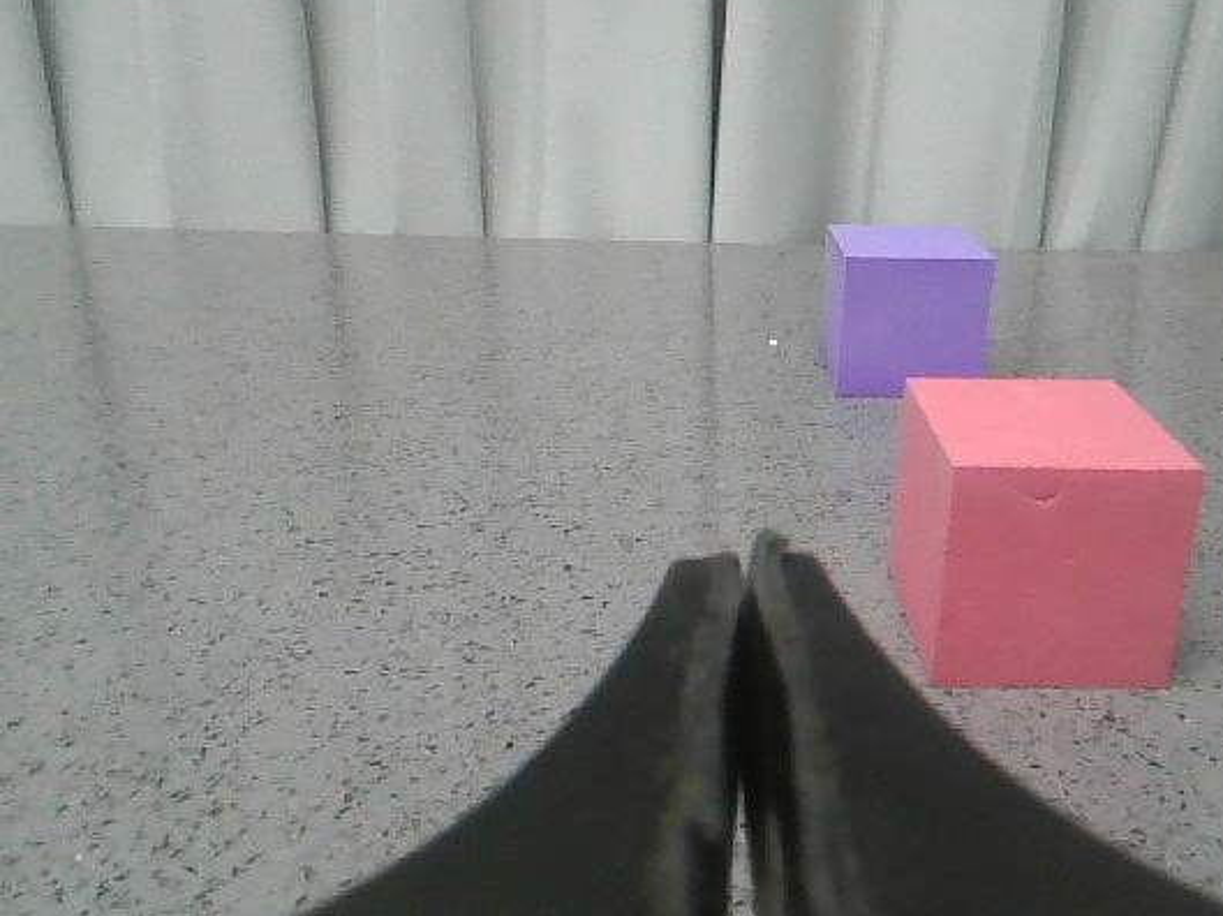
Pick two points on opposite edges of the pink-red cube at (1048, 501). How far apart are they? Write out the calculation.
Actual span ≈ 8.1 cm
Opposite edges: (1048, 380), (1048, 685)
Apparent span = 685 - 380 = 305 px
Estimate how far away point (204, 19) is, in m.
0.666
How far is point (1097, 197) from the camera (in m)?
0.720
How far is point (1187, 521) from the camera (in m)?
0.265
